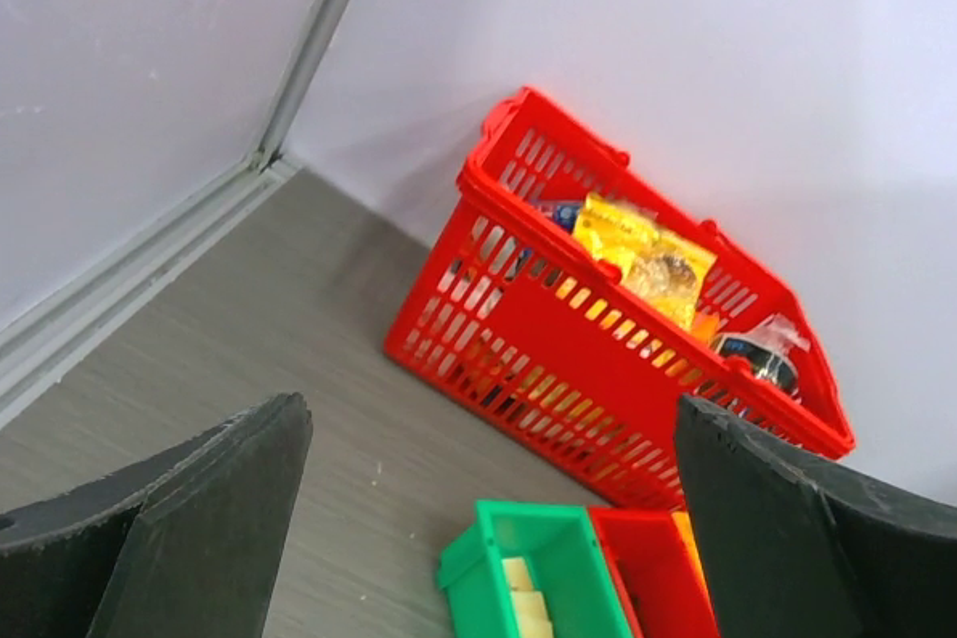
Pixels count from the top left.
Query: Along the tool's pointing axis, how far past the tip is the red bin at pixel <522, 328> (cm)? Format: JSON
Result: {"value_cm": 29.4}
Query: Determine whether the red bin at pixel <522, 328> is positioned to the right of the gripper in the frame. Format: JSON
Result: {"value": true}
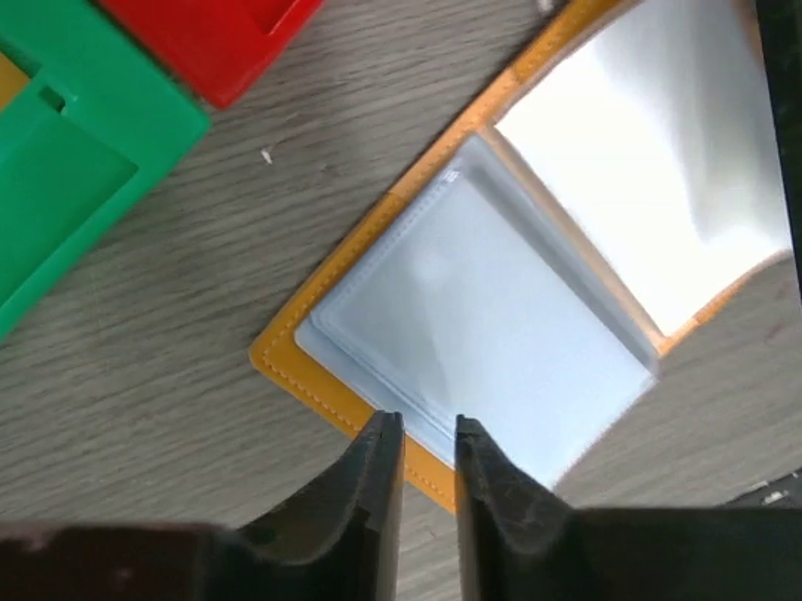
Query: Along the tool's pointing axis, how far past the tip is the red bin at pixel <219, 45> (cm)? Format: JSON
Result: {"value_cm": 1.9}
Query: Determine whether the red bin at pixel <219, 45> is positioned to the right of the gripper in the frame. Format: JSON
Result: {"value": false}
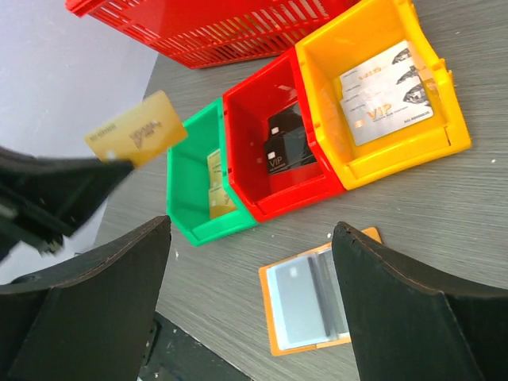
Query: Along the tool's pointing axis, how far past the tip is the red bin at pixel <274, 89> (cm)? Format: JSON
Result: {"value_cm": 29.0}
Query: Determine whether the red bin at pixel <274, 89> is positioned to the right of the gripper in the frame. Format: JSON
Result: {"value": true}
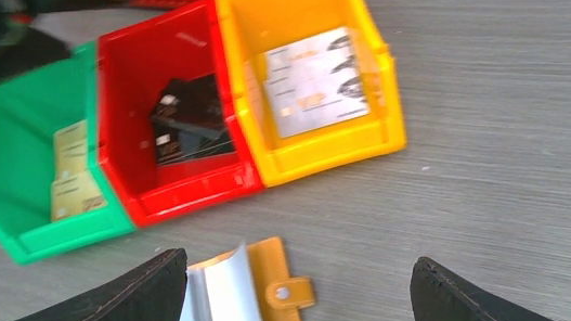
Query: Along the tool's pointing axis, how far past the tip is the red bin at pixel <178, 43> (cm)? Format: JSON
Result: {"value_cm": 30.2}
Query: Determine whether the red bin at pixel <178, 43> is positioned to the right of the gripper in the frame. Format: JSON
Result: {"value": false}
